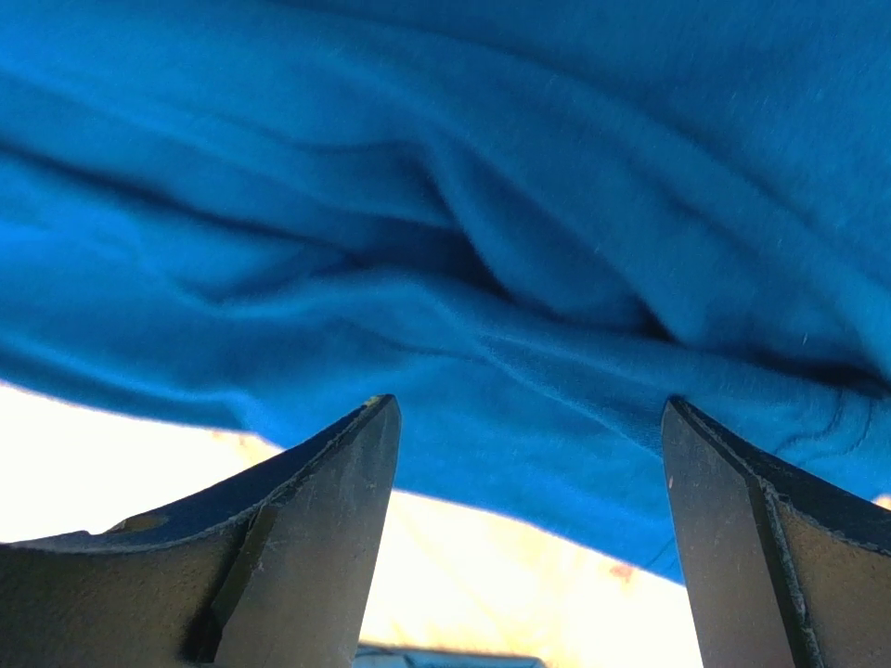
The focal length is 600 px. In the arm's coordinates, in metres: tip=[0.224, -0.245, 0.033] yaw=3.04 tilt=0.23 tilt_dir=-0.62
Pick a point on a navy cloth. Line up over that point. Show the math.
Navy cloth: pixel (197, 253)
Where the gripper would land: (541, 378)
Gap right in the picture ≈ -0.095 m
Gap up in the picture ≈ 0.023 m
Picture right, in the arm's axes = (cos(yaw), sin(yaw)) = (cos(3.04), sin(3.04)) = (-0.995, 0.101)
Picture up, in the arm's axes = (-sin(yaw), cos(yaw)) = (-0.101, -0.995)
Move = gap right × picture right + gap up × picture up = -0.095 × (-0.995, 0.101) + 0.023 × (-0.101, -0.995) = (0.092, -0.032) m
New position = tip + move = (0.224, -0.245) + (0.092, -0.032) = (0.316, -0.277) m
Distance to move = √(0.092² + (-0.032)²) = 0.097 m
Lined up already (within 0.02 m)? 0.097 ≥ 0.02, so no
